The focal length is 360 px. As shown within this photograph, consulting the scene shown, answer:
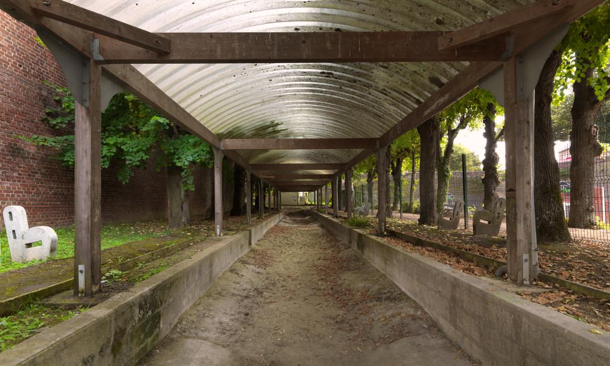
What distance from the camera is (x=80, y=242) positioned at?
387 cm

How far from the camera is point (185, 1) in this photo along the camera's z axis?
176 inches

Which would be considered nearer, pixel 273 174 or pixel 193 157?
pixel 193 157

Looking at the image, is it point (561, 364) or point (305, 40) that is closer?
point (561, 364)

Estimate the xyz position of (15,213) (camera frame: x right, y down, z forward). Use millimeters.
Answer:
(-5316, 564, 6578)

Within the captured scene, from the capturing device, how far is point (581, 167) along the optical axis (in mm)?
9367

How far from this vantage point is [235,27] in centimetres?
540

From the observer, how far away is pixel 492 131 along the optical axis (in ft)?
41.7

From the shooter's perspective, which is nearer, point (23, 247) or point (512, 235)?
point (512, 235)

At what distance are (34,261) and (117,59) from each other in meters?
4.35

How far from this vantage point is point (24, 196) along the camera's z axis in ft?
30.8

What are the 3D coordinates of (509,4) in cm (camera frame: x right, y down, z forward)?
(244, -212, 426)

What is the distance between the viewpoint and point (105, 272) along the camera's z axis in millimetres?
4828

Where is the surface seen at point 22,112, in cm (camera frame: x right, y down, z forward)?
(-739, -185, 936)

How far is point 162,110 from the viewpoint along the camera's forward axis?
5926 millimetres

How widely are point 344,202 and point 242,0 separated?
31.2m

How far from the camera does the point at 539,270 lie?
477cm

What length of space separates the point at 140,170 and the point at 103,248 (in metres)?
8.68

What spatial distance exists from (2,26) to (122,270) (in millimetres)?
7874

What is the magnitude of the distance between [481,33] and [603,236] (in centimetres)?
736

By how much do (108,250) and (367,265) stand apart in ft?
18.9

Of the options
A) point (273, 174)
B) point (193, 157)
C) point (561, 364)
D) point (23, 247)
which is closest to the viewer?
point (561, 364)

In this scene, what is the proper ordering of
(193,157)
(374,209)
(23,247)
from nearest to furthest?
(23,247) < (193,157) < (374,209)
